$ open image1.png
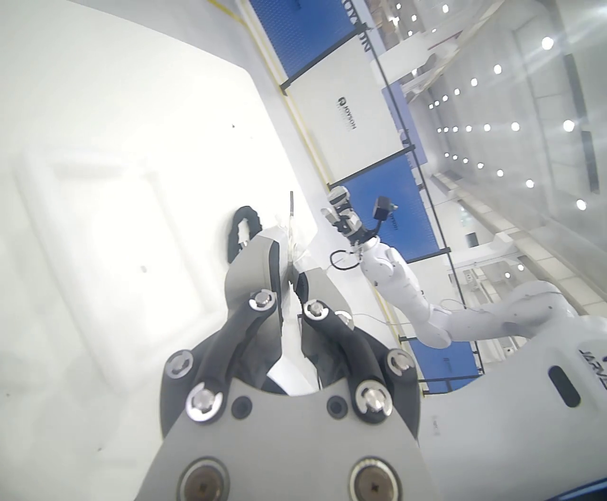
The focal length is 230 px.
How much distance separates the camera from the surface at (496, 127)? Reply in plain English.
The surface at (496, 127) has a depth from the camera of 4.57 meters.
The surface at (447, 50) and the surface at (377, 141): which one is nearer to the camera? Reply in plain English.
Between the surface at (377, 141) and the surface at (447, 50), the nearer to the camera turns out to be the surface at (377, 141).
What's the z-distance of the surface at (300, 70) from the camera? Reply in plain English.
The distance from the camera to the surface at (300, 70) is 2.59 meters.
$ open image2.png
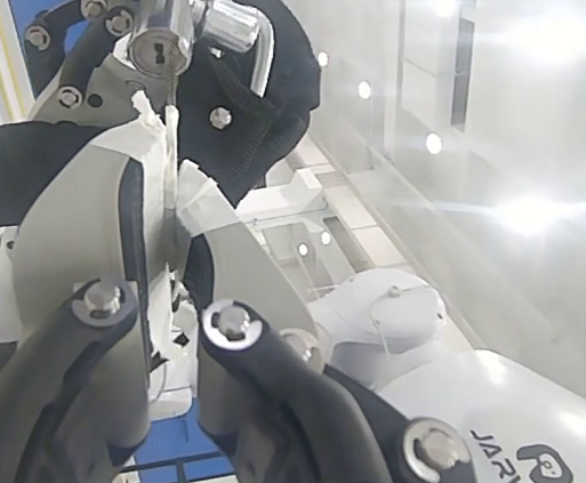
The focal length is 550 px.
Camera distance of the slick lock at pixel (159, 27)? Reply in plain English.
The z-distance from the camera to the slick lock at pixel (159, 27) is 0.15 meters.
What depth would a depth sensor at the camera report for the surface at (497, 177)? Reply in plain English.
The surface at (497, 177) is at a depth of 5.09 meters.
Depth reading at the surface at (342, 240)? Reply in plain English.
The camera sees the surface at (342, 240) at a depth of 6.58 meters.
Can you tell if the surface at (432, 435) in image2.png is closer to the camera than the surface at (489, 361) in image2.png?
Yes
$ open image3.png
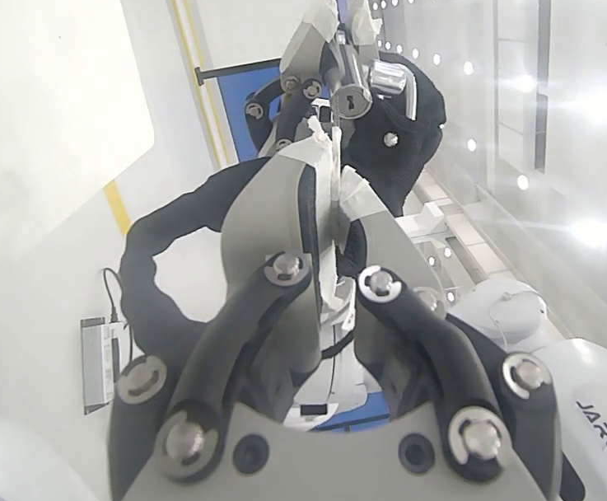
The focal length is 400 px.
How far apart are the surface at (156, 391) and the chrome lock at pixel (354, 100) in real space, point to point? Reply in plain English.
The vector from the surface at (156, 391) to the chrome lock at pixel (354, 100) has a length of 0.13 meters.
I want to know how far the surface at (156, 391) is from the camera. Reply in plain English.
From the lens, the surface at (156, 391) is about 0.08 meters away.
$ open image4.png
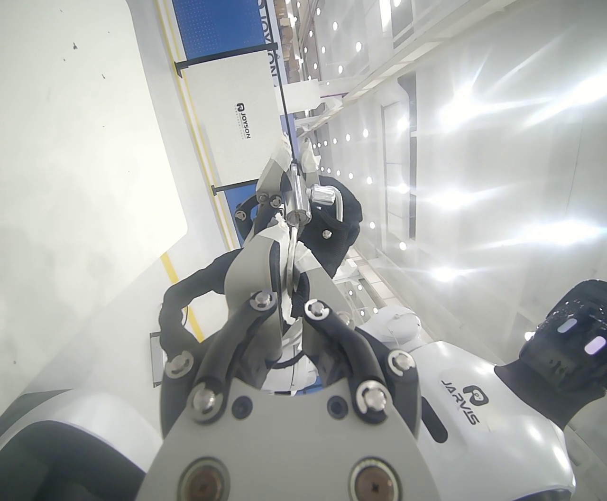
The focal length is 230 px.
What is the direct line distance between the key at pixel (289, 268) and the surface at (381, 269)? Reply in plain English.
Going straight from the key at pixel (289, 268) to the surface at (381, 269) covers 6.52 meters.
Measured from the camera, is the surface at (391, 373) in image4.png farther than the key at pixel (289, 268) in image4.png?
No
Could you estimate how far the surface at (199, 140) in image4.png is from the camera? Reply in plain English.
As far as I can tell, the surface at (199, 140) in image4.png is 2.67 meters from the camera.
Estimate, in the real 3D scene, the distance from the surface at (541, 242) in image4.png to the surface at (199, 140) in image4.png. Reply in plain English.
The direct distance between the surface at (541, 242) in image4.png and the surface at (199, 140) in image4.png works out to 4.56 meters.
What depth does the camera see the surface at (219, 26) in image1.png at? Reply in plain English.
The surface at (219, 26) in image1.png appears at a camera distance of 2.01 meters.
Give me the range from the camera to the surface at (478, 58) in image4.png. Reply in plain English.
The distance from the camera to the surface at (478, 58) in image4.png is 2.90 meters.
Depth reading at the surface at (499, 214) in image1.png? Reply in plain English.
The distance from the camera to the surface at (499, 214) in image1.png is 5.10 meters.
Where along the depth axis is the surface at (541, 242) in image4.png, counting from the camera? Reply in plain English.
The z-distance from the camera to the surface at (541, 242) in image4.png is 2.77 meters.
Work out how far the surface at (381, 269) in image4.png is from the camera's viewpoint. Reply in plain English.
The depth at the surface at (381, 269) in image4.png is 6.17 meters.
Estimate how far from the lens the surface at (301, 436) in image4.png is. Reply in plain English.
The estimated depth of the surface at (301, 436) in image4.png from the camera is 0.05 meters.
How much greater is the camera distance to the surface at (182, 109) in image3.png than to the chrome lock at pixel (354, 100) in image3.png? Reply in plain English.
The surface at (182, 109) in image3.png is more remote from the camera than the chrome lock at pixel (354, 100) in image3.png by 2.57 meters.
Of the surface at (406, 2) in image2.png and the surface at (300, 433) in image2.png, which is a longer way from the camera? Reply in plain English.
Comparing the surface at (300, 433) in image2.png and the surface at (406, 2) in image2.png, the more distant object is the surface at (406, 2) in image2.png.
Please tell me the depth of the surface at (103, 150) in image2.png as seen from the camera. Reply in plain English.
From the lens, the surface at (103, 150) in image2.png is about 0.11 meters away.
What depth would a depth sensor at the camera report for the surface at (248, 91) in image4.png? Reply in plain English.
The depth of the surface at (248, 91) in image4.png is 2.48 meters.
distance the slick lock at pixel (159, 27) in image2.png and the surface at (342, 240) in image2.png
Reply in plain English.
Measured in 3D, the distance from the slick lock at pixel (159, 27) in image2.png to the surface at (342, 240) in image2.png is 6.46 meters.
